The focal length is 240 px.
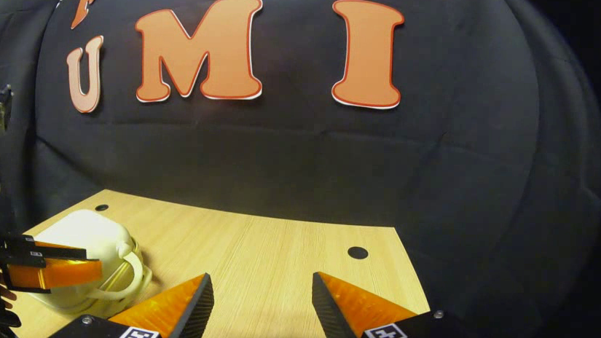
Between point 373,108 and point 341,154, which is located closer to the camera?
point 373,108

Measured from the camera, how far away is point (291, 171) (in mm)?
584

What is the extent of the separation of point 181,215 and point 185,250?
17.0cm

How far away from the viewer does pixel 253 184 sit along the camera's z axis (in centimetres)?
61.0

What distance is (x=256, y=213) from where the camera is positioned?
0.654m

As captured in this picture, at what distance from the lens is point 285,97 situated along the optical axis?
500 millimetres

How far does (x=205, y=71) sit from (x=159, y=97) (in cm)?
15.9

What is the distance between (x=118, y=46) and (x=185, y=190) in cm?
56.9

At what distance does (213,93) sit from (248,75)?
0.098 metres

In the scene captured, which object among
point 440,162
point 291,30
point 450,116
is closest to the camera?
point 291,30

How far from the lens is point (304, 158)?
564 mm

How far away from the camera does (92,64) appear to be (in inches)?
17.73

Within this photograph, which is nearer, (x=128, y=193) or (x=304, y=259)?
(x=304, y=259)

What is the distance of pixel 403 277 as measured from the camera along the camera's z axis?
1.495 feet

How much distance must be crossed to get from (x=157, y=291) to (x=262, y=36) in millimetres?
658

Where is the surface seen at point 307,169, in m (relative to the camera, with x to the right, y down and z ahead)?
(0.019, 0.001, 0.578)

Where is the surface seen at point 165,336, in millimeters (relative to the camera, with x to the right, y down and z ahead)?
(-54, 83, 62)

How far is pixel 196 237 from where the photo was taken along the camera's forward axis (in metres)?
0.534

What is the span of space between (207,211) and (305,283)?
1.297 feet

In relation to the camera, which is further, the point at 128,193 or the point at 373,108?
the point at 128,193

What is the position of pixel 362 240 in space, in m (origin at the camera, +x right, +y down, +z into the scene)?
(0.175, 0.216, 0.593)

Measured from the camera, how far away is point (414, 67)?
0.453 meters

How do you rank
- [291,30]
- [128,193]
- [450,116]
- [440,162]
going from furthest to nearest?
[128,193] → [440,162] → [450,116] → [291,30]
